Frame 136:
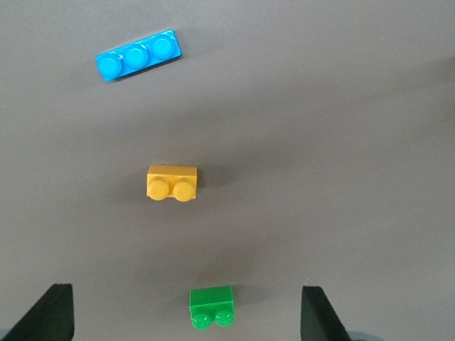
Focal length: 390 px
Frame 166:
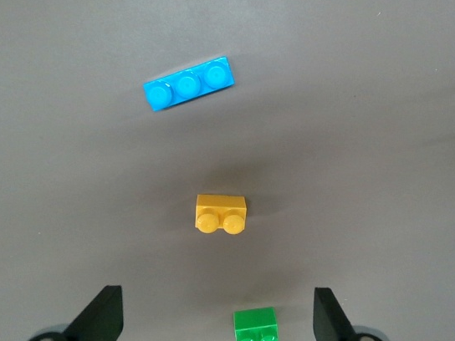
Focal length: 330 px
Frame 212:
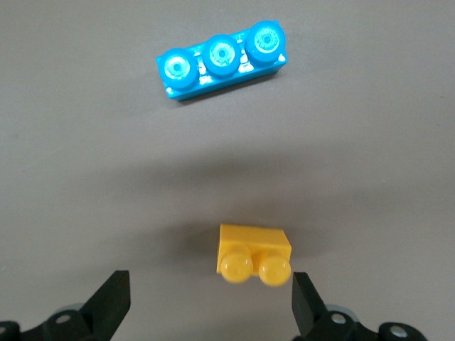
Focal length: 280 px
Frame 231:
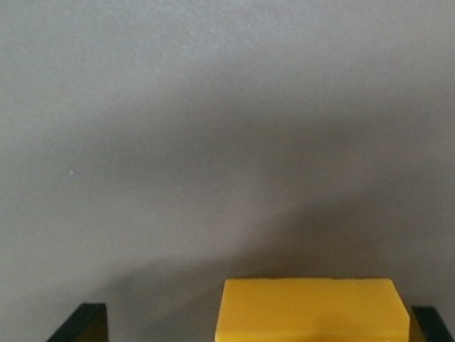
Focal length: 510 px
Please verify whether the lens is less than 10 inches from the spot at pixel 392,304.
Yes
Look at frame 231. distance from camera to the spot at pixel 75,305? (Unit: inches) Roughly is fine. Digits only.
8
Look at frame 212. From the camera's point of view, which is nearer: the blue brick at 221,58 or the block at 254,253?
blue brick
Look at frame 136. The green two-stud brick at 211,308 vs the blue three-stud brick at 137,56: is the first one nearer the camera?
No
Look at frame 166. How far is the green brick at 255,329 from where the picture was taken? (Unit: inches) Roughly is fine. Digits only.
18
